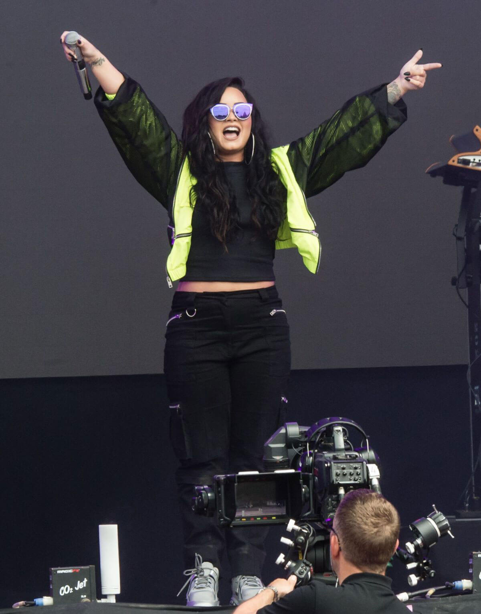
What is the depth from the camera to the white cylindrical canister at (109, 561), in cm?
1287.7
